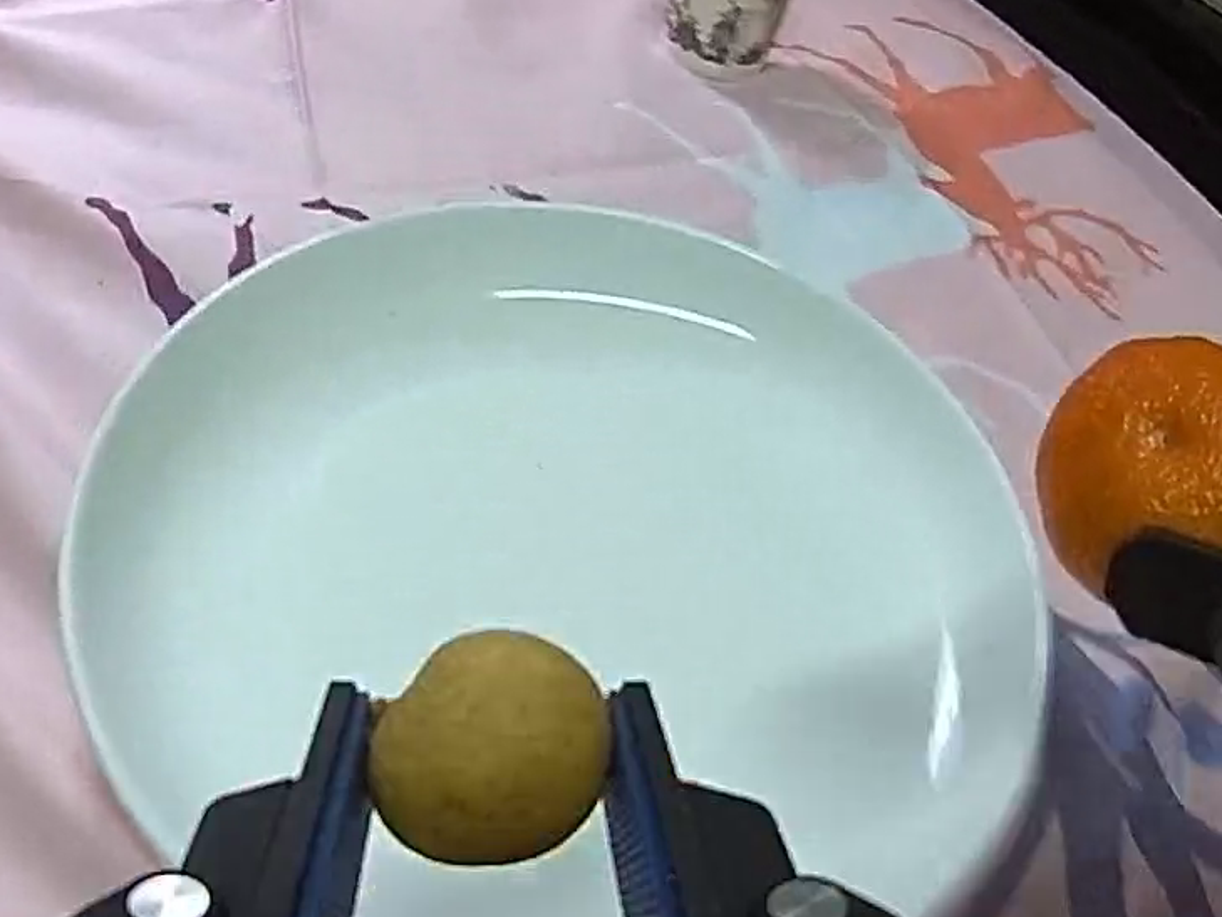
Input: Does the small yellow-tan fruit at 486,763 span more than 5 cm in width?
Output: no
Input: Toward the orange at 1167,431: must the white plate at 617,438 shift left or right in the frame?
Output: right
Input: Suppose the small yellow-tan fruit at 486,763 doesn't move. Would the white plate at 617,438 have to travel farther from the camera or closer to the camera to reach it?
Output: closer
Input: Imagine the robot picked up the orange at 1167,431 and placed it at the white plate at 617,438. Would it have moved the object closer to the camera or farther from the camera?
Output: farther
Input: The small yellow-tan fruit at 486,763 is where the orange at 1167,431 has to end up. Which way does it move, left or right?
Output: left
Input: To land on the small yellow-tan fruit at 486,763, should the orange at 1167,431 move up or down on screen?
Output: down
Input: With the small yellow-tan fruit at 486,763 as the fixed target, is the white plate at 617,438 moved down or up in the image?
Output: down
